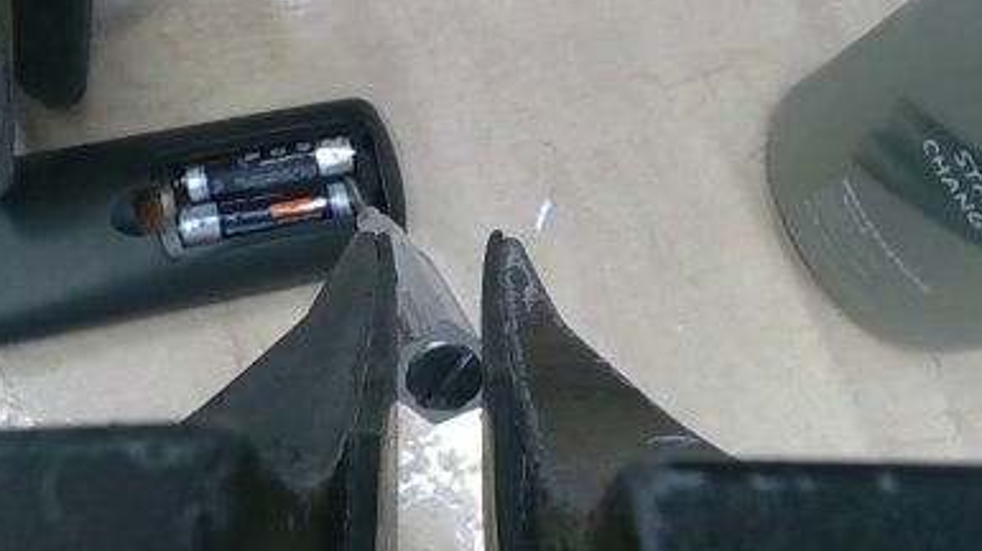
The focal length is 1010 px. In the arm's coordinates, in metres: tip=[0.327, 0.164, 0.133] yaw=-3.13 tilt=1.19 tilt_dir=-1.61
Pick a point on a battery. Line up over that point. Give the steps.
Battery: pixel (210, 223)
Where the gripper would land: (392, 346)
Error right in the image: about -0.047 m
Error up in the image: about 0.029 m
Image right, in the arm's axes = (cos(yaw), sin(yaw)) = (cos(-3.13), sin(-3.13)) = (-1.000, -0.012)
Image up, in the arm's axes = (-sin(yaw), cos(yaw)) = (0.012, -1.000)
Move = error right * image right + error up * image up = -0.047 * (-1.000, -0.012) + 0.029 * (0.012, -1.000) = (0.047, -0.028) m
New position = tip + move = (0.327, 0.164) + (0.047, -0.028) = (0.374, 0.136) m
Distance to move = sqrt(0.047^2 + (-0.028)^2) = 0.055 m
Already lined up (within 0.02 m)? 0.055 >= 0.02, so no
